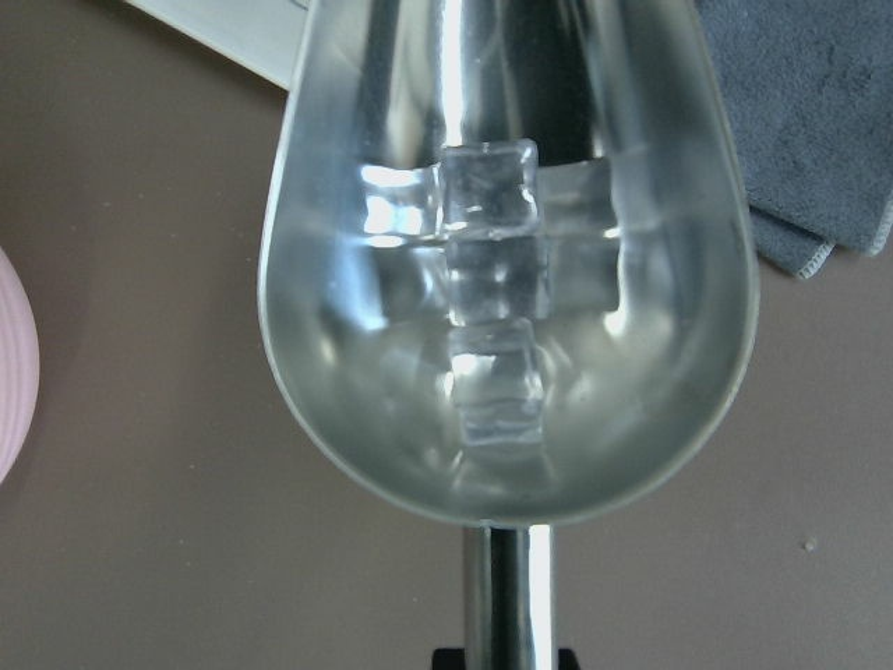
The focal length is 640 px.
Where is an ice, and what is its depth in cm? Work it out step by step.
Pixel: (497, 384)
Edge pixels: (492, 324), (501, 443)
Size in pixels = √((501 − 492)² + (443 − 324)²) = 119 px
Real size ≈ 2.5 cm
Depth = focal length × real size / size in pixels = 640 × 2.5 / 119 = 13.4 cm
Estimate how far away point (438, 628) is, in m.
0.32
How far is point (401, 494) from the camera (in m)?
0.13
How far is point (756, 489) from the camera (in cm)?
30.3
